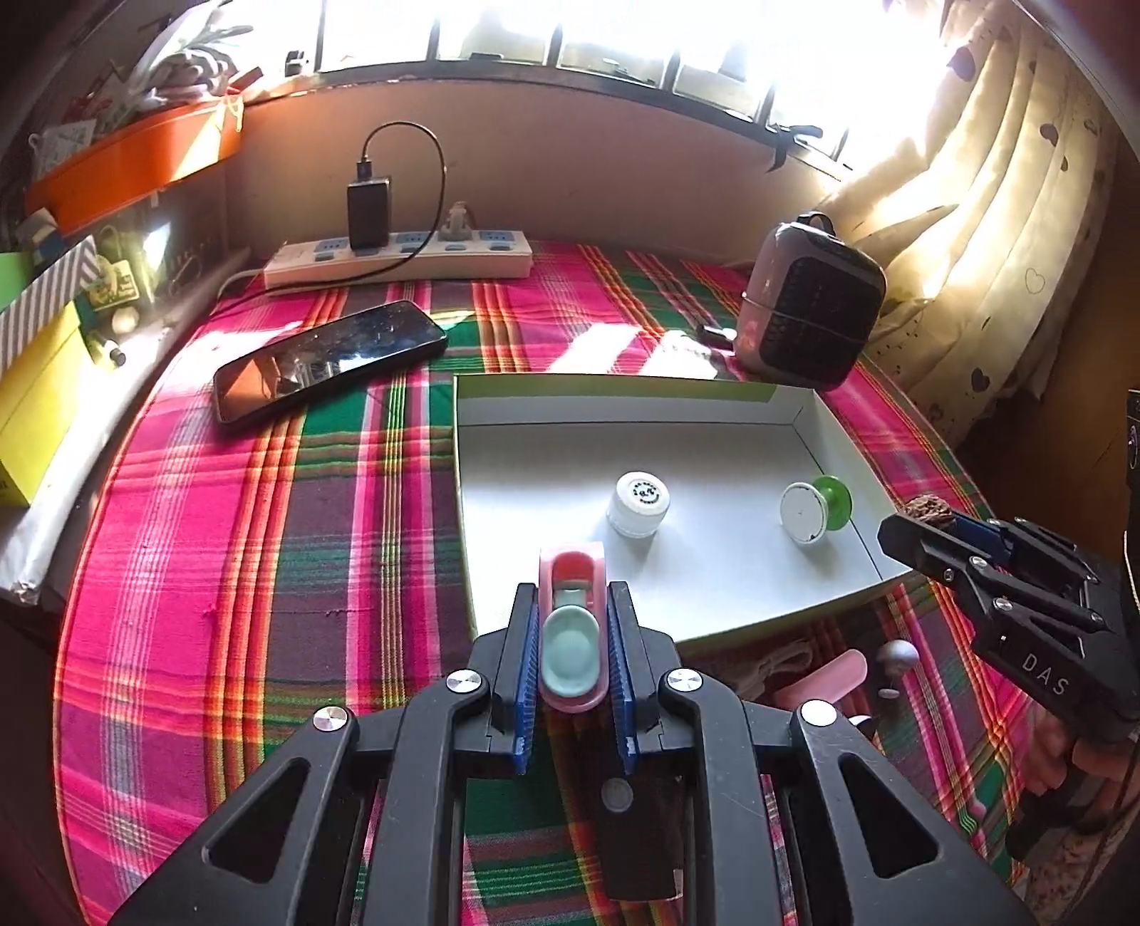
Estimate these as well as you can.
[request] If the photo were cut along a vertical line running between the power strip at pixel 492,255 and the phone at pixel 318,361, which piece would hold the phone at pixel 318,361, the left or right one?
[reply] left
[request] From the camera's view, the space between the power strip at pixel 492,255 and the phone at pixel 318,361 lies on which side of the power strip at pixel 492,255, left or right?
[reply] left
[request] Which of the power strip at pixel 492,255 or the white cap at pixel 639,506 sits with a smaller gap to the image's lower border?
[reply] the white cap
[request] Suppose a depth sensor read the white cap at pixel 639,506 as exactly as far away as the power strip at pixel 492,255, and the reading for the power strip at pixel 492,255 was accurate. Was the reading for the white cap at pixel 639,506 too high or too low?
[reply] too high
